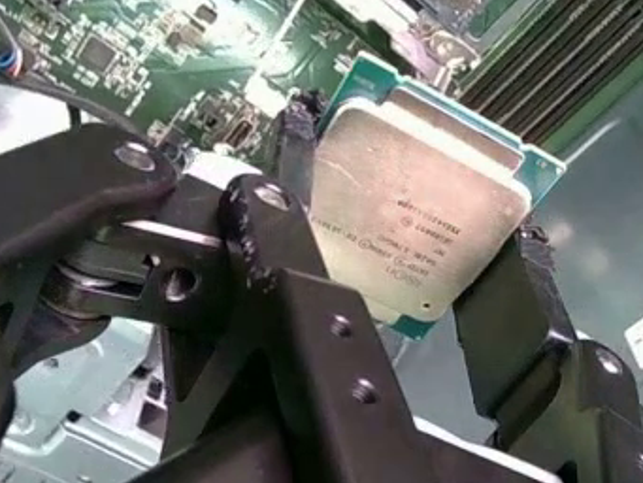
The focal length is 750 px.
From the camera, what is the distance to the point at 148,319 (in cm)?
10.8

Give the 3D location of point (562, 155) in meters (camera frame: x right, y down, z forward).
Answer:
(0.096, -0.034, 0.293)

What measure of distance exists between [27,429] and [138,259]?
0.209 m

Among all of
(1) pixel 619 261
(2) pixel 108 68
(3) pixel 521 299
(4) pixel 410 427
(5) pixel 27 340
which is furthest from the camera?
(2) pixel 108 68

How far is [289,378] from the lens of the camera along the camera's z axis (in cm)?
8.0

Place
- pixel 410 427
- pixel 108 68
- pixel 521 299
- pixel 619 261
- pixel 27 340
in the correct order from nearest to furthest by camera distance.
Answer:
pixel 410 427
pixel 27 340
pixel 521 299
pixel 619 261
pixel 108 68

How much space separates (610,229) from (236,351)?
18.9cm

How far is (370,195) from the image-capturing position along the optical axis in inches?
5.63

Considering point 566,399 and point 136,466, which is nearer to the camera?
point 566,399

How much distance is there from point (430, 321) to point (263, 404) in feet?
0.267

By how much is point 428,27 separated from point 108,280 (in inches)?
7.59

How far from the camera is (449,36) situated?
10.56 inches

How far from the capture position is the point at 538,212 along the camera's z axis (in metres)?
0.290

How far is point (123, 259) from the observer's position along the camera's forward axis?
0.342 ft

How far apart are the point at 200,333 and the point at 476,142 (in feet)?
0.218

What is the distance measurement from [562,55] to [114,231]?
0.712 feet

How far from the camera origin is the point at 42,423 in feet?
0.923

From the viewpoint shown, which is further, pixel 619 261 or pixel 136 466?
pixel 136 466

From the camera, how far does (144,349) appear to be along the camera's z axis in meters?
0.257

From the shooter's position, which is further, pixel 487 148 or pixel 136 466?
pixel 136 466

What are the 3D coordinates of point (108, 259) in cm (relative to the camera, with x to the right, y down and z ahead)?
(-2.9, 0.2, 10.3)

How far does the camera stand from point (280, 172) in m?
0.129

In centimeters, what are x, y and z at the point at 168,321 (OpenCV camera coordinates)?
(-2.2, 1.2, 10.9)
